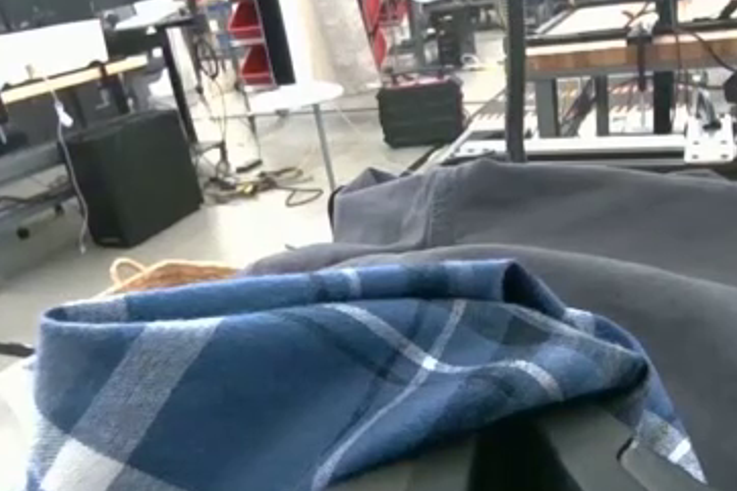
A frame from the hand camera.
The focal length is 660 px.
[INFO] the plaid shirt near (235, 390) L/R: left
